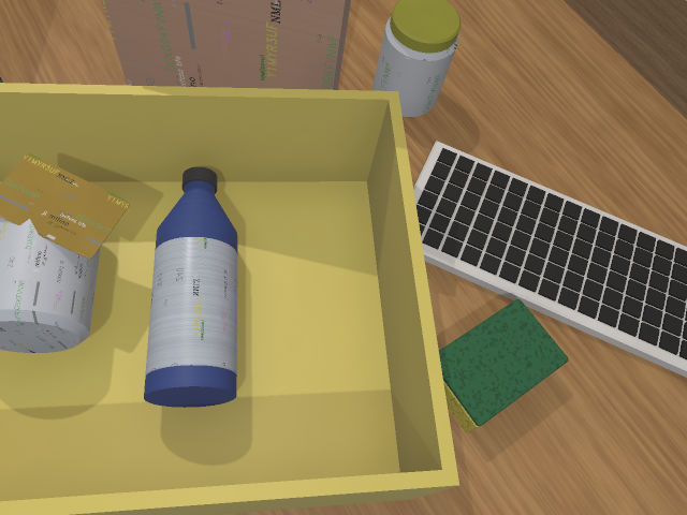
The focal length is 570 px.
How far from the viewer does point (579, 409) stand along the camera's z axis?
48.5 centimetres

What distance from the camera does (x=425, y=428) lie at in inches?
14.49

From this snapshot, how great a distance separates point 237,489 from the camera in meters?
0.317

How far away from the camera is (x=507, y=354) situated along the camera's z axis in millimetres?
462

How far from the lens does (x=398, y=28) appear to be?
0.520 metres

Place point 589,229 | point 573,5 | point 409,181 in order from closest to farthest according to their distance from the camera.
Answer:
1. point 409,181
2. point 589,229
3. point 573,5

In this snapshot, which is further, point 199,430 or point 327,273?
point 327,273

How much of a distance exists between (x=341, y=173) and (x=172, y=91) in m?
0.176

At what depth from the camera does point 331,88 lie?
19.66 inches

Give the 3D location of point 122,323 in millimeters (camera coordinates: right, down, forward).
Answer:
(-183, 55, 471)

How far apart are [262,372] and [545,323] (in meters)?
0.258

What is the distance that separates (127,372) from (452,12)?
432 mm

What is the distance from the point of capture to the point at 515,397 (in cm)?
44.7

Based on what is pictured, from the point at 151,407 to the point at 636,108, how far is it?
602 millimetres

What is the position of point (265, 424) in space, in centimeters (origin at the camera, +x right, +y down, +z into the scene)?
(-6.1, 13.1, 44.7)

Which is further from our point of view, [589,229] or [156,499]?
[589,229]

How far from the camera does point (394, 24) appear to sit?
0.523 meters

